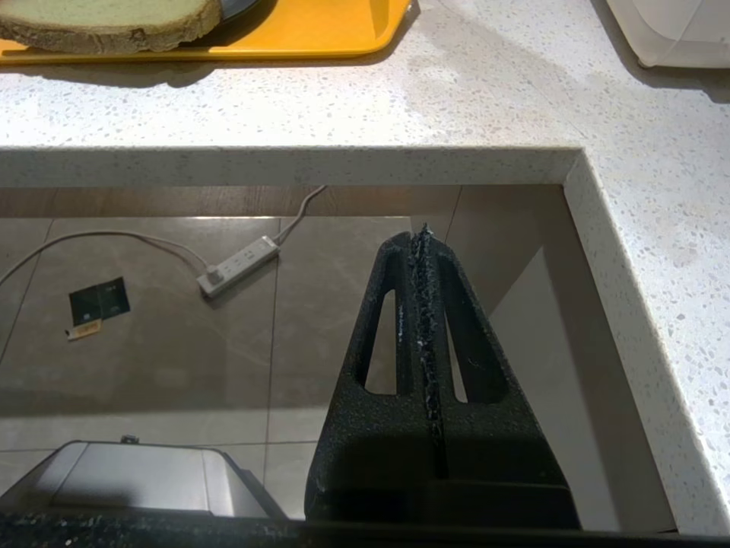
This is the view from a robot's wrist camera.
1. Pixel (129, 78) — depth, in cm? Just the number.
33.4
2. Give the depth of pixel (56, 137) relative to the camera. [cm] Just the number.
30.2
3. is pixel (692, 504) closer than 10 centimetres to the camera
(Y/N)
N
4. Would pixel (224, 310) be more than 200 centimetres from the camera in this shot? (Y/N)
N
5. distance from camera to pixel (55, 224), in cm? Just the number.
131.2
